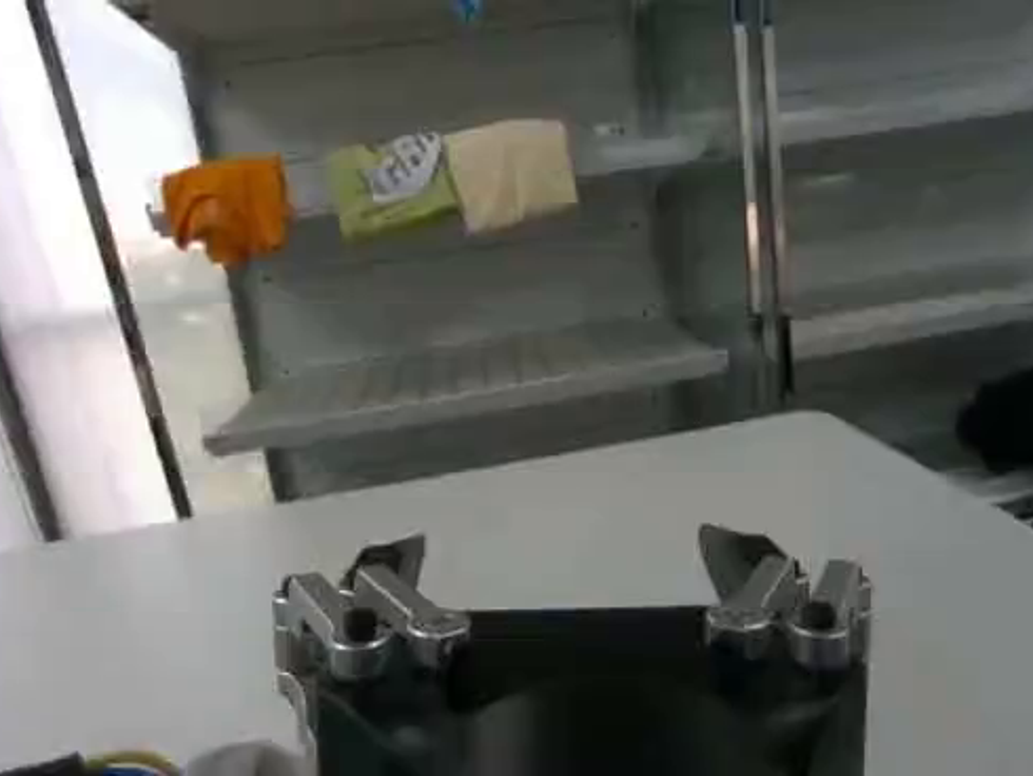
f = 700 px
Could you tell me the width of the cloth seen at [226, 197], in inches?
7.4
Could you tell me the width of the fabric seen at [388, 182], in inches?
7.0
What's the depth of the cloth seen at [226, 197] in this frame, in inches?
42.1
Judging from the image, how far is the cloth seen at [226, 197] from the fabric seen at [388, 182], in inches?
9.8
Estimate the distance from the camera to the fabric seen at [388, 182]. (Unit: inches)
43.2
